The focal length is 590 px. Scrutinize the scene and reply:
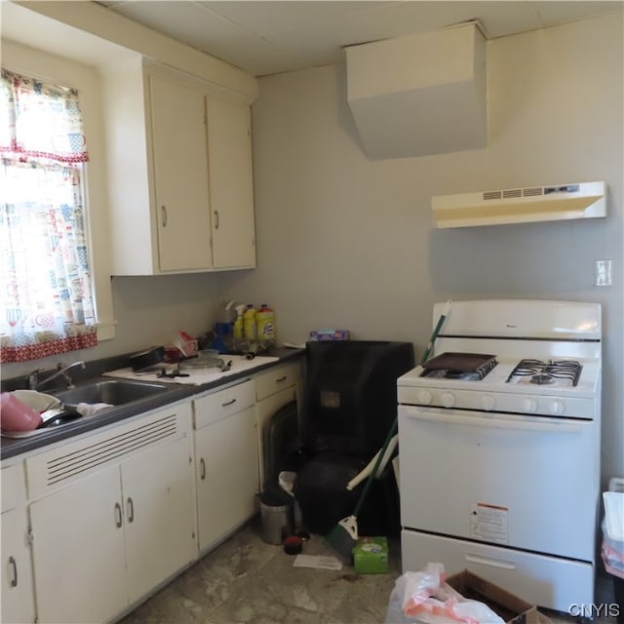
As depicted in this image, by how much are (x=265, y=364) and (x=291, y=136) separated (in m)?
1.30

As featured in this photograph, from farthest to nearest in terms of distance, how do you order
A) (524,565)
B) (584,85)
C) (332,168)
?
(332,168) > (584,85) > (524,565)

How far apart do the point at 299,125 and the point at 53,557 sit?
2.42 metres

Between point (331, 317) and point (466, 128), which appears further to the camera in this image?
point (331, 317)

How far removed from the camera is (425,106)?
2.77 meters

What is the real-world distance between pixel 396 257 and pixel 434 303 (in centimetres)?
32

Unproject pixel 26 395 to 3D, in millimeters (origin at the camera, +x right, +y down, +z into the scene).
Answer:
(-1056, 309, 2195)

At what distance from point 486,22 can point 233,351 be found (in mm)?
2055

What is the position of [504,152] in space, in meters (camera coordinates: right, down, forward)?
(0.92, -0.76, 2.84)

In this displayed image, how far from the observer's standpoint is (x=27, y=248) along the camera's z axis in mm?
2449

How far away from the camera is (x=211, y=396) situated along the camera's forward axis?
2.64 meters

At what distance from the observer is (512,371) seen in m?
2.44

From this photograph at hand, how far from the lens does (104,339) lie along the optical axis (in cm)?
284

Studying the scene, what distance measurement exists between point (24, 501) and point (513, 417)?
169cm

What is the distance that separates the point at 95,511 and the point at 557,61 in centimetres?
270

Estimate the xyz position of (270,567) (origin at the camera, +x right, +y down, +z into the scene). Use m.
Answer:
(-0.18, 1.14, 2.64)

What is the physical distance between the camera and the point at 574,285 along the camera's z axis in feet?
8.97

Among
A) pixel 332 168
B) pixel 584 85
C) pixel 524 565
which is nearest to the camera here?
pixel 524 565

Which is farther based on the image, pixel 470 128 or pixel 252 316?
pixel 252 316

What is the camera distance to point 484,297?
115 inches

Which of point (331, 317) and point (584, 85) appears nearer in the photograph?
point (584, 85)

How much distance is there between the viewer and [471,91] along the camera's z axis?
2646 millimetres

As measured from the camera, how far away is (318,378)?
10.2 ft
